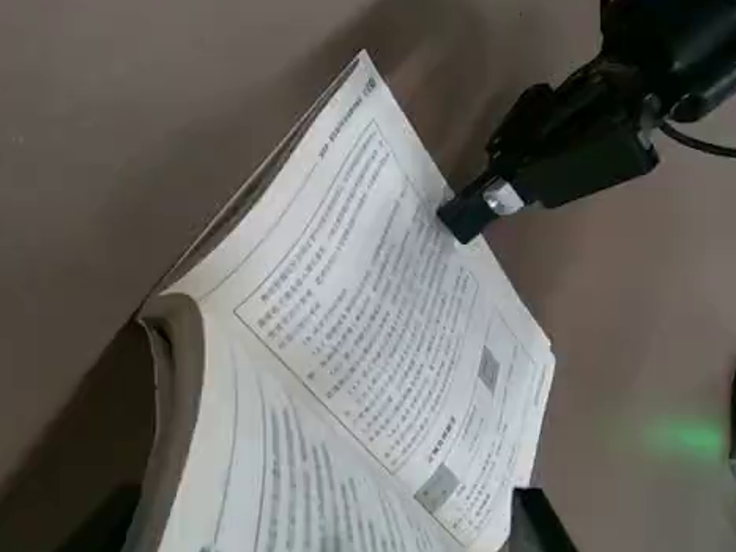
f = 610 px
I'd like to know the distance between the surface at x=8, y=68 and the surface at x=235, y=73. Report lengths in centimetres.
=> 8.6 centimetres
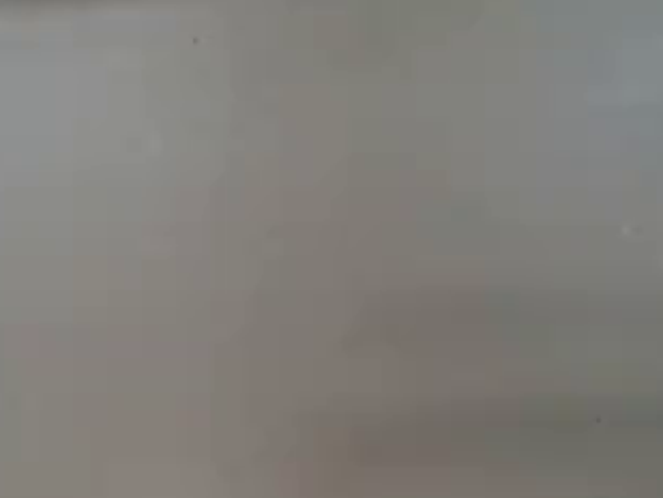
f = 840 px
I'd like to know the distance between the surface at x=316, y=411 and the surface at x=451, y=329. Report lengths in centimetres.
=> 11.9 centimetres
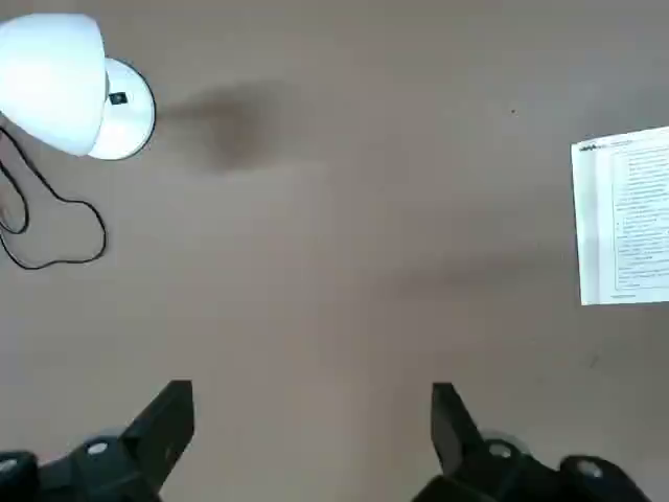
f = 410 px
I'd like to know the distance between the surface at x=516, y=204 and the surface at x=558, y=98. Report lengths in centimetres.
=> 15.5 centimetres
